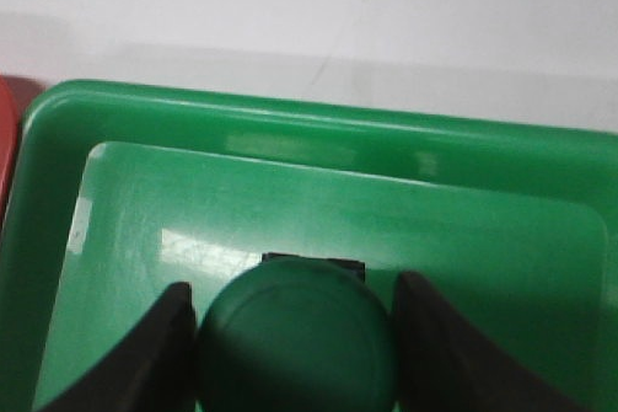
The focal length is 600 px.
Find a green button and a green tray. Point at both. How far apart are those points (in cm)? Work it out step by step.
Green button: at (296, 370), depth ≈ 10.5 cm
Green tray: at (547, 229), depth ≈ 22.3 cm
Offset across the image ≈ 9.4 cm
Depth offset = 22.3 - 10.5 = 11.8 cm
Distance = √(offset across the image² + depth offset²) = √(9.4² + 11.8²) = 15.1 cm
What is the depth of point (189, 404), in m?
0.101
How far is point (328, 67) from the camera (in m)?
0.254
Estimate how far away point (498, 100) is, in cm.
23.6
